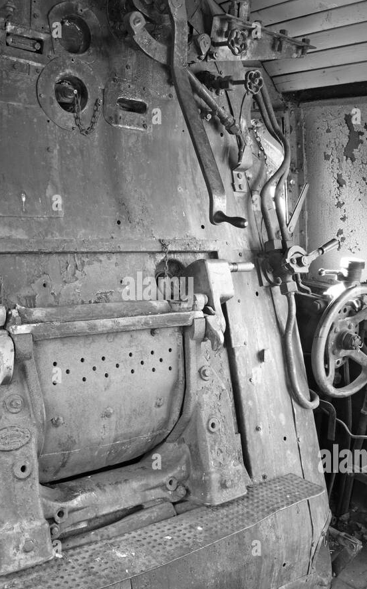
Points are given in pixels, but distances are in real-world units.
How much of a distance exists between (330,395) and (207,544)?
1324mm

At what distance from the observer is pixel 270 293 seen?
3.52 metres

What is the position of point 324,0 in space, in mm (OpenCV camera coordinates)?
(869, -1812, 3998)

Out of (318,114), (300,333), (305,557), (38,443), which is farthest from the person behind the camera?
(318,114)

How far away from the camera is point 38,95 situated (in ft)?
8.82

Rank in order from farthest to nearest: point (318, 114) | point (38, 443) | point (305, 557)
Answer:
1. point (318, 114)
2. point (305, 557)
3. point (38, 443)

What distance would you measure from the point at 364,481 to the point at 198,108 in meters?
2.44

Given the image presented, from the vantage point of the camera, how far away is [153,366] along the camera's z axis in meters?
2.86

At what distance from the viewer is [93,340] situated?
8.78ft

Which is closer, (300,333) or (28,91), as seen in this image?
(28,91)

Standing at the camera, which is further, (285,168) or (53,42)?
(285,168)

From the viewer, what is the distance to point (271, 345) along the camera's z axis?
3.45 metres

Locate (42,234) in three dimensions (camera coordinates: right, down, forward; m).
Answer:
(-0.59, -0.25, 2.61)

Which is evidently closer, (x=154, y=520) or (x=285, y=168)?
(x=154, y=520)

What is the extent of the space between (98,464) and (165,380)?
49 cm

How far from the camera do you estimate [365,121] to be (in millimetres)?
4646

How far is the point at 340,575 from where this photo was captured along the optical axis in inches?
139

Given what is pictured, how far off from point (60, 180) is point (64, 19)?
73 cm

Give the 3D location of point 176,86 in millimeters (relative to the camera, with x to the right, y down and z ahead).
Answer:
(-35, -979, 3004)

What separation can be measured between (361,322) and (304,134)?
74.8 inches

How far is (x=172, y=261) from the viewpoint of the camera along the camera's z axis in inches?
121

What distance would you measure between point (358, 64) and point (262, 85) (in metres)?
1.20

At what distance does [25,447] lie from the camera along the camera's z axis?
2.37 metres
